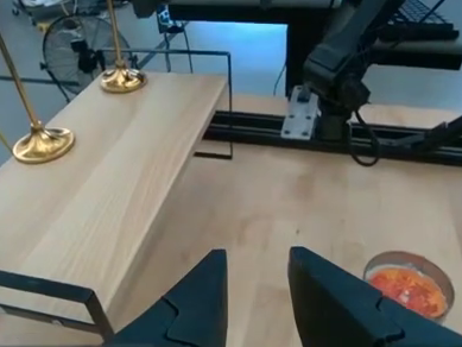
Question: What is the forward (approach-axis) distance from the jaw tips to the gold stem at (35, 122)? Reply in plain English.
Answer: Measured along the approach axis, the fingertips are short of the gold stem at (35, 122) by 32.2 cm.

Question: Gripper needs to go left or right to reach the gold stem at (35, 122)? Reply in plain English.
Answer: Aligning the TCP with the gold stem at (35, 122) requires a shift to the left.

